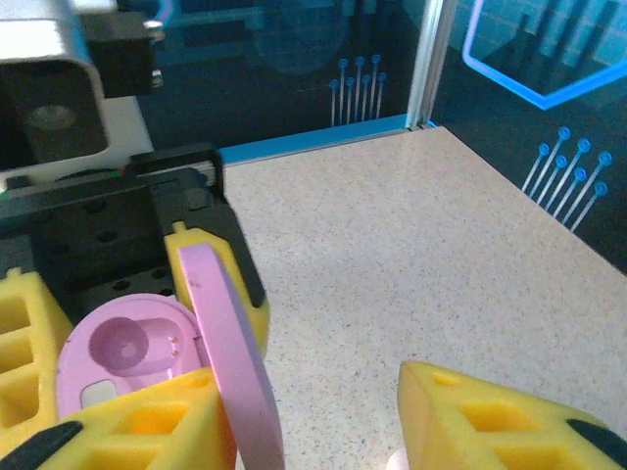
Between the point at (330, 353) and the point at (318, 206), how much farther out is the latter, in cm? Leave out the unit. 19.4
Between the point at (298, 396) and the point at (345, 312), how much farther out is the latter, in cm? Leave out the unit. 7.8
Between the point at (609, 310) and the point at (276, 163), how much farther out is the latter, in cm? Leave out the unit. 23.9
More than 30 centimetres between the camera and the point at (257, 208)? Yep
